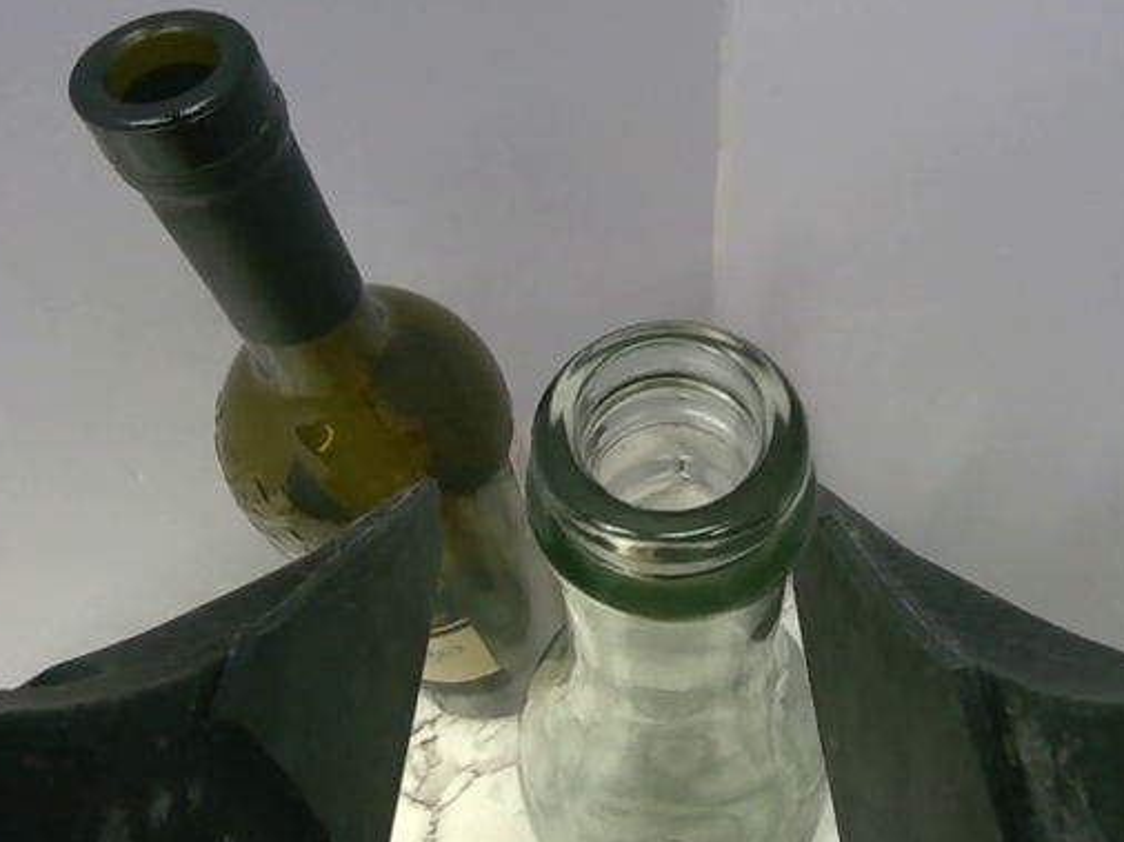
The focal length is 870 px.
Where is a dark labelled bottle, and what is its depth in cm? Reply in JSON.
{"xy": [360, 392], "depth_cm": 19.7}
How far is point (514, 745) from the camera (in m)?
0.356
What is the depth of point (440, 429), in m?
0.211
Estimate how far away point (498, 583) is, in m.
0.261
